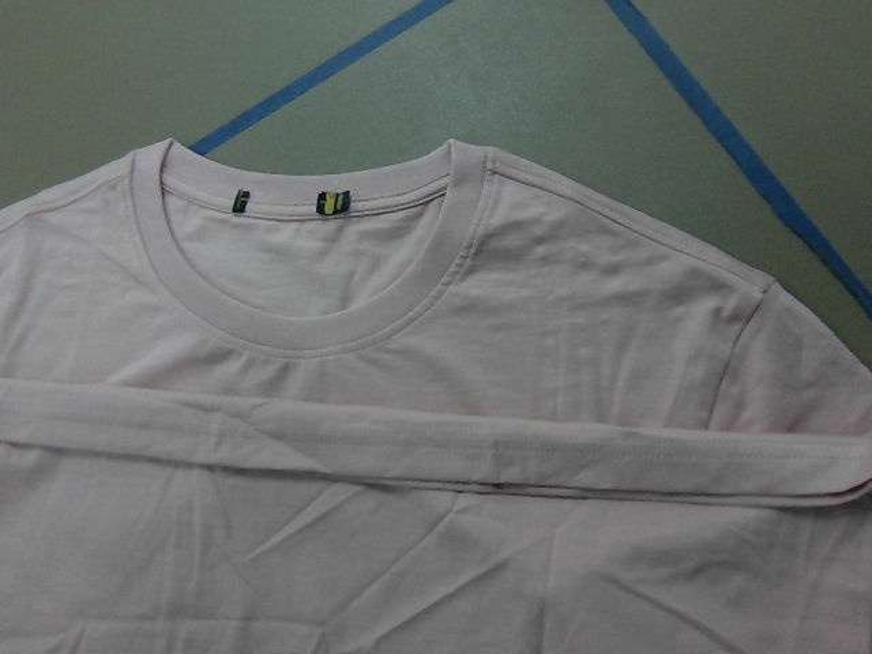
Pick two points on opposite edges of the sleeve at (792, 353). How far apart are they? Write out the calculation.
Actual span ~ 5.5 cm
Opposite edges: (790, 432), (794, 297)
Apparent span = sqrt((794 - 790)**2 + (432 - 297)**2) = 135 px
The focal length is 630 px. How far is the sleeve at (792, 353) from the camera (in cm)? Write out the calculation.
Distance from the camera = focal length * actual span / apparent span = 630 * 5.5 / 135 = 25.7 cm
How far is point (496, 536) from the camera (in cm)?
26.4
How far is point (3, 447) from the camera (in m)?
0.314
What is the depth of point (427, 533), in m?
0.269
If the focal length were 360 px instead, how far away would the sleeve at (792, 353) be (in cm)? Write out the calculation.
Distance from the camera = focal length * actual span / apparent span = 360 * 5.5 / 135 = 14.7 cm
